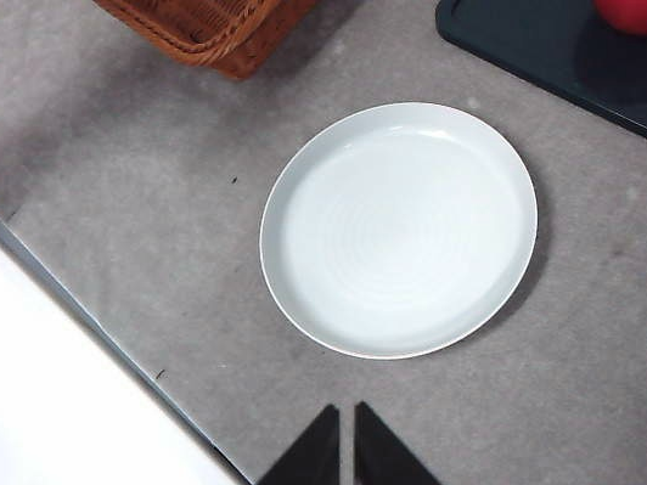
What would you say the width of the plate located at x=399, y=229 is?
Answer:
about 7.3 in
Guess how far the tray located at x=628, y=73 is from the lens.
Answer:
about 14.3 in
